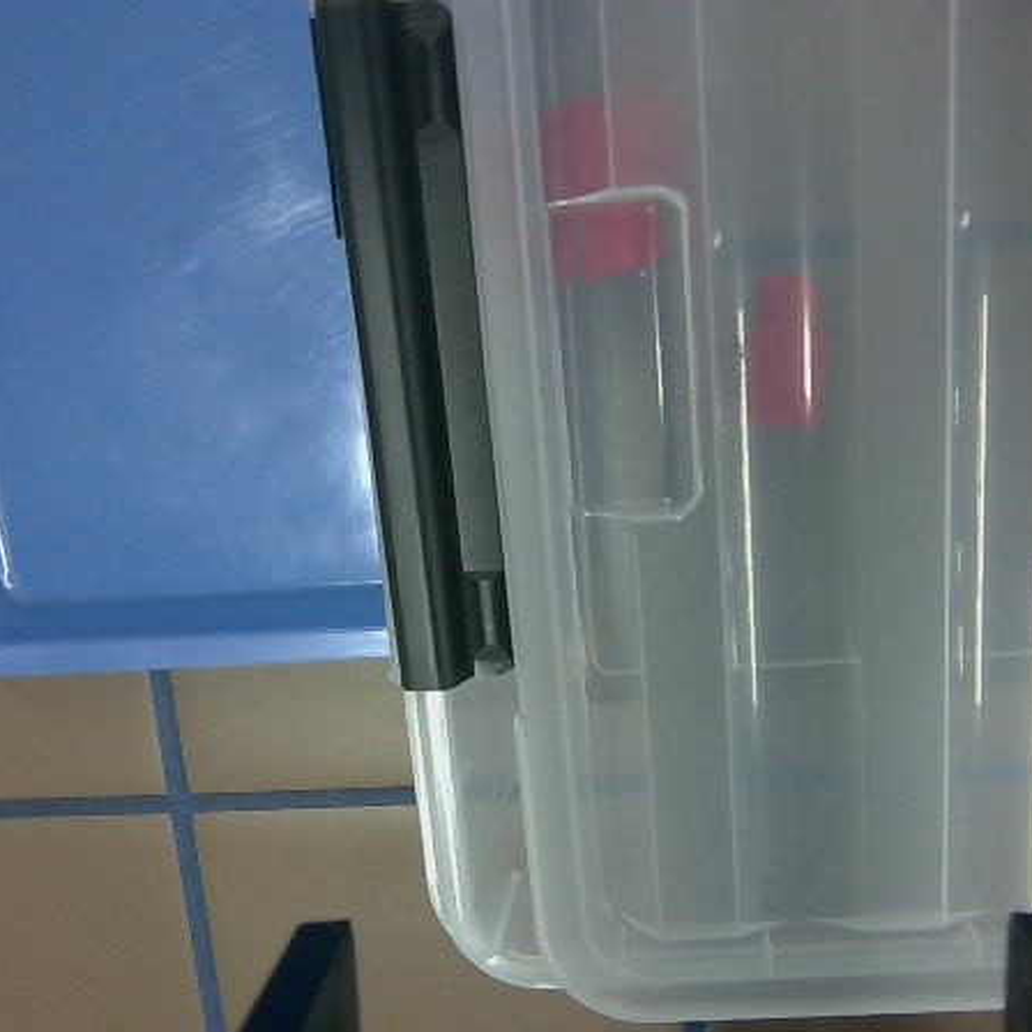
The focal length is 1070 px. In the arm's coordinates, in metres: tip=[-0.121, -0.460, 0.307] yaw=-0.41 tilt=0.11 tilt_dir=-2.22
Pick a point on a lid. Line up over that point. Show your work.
Lid: at (102, 328)
Where the gripper would land: (642, 534)
Gap right in the picture ≈ -0.225 m
Gap up in the picture ≈ 0.093 m
Picture right, in the arm's axes = (cos(yaw), sin(yaw)) = (cos(-0.41), sin(-0.41)) = (0.917, -0.399)
Picture up, in the arm's axes = (-sin(yaw), cos(yaw)) = (0.399, 0.917)
Move = gap right × picture right + gap up × picture up = -0.225 × (0.917, -0.399) + 0.093 × (0.399, 0.917) = (-0.169, 0.175) m
Goal = tip + move = (-0.121, -0.460) + (-0.169, 0.175) = (-0.290, -0.285) m
Distance to move = √((-0.169)² + 0.175²) = 0.243 m
Already lined up (within 0.02 m)? 0.243 ≥ 0.02, so no
